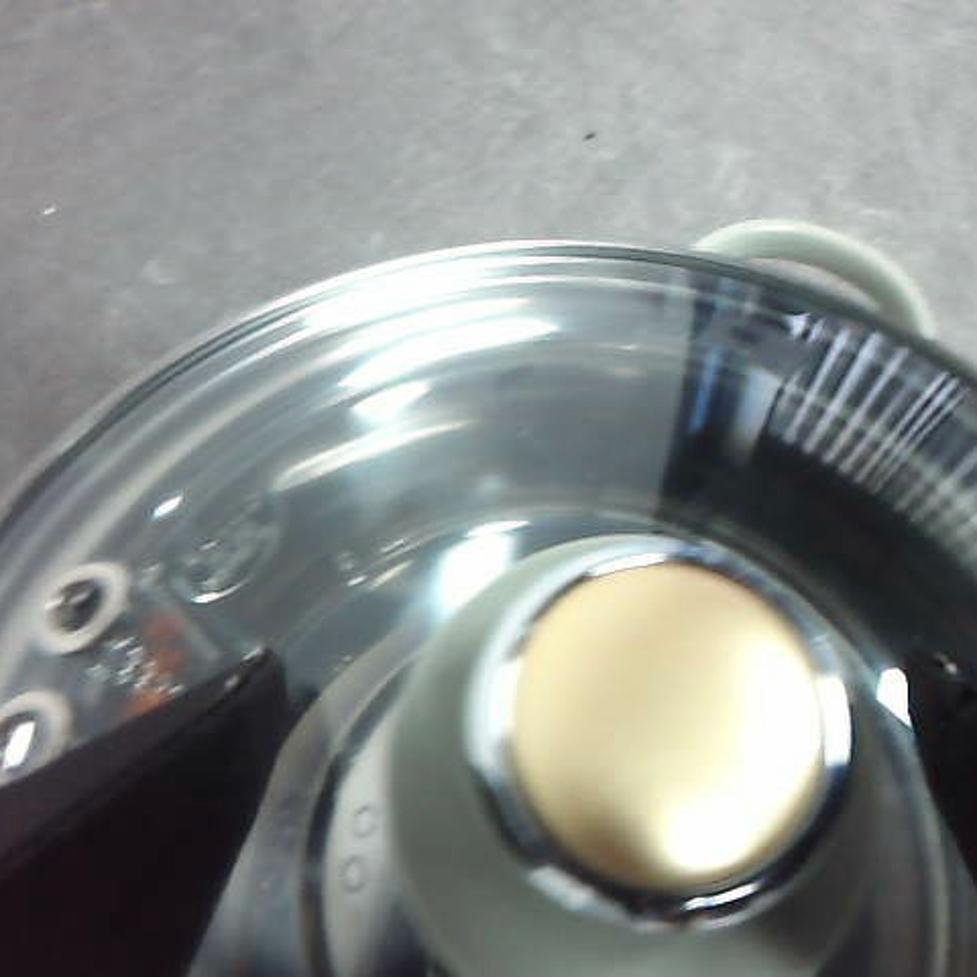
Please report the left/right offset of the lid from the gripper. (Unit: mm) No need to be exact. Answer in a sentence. Centering the tool tip on the lid calls for a sideways translation of 63 mm to the left.
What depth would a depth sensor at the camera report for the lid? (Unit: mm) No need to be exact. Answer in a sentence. The image puts the lid at a depth of 208 mm.
